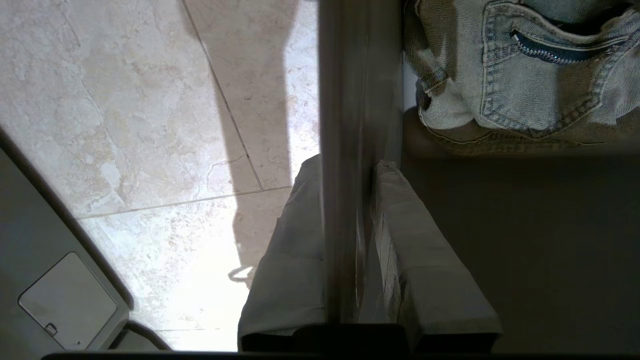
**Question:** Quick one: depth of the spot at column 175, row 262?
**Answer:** 662 mm

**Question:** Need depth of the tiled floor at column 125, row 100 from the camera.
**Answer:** 489 mm

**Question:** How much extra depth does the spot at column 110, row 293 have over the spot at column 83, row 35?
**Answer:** 246 mm

